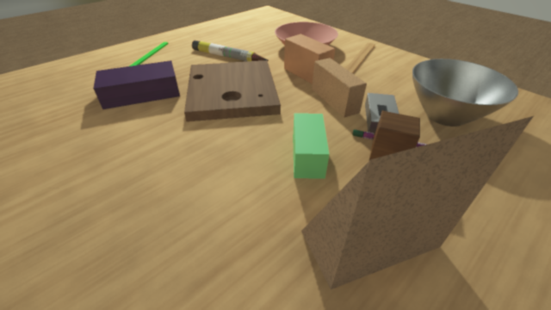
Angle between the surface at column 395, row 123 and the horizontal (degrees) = 0
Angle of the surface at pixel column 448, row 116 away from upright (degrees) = 35
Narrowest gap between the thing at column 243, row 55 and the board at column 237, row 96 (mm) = 12
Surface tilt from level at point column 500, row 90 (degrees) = 62
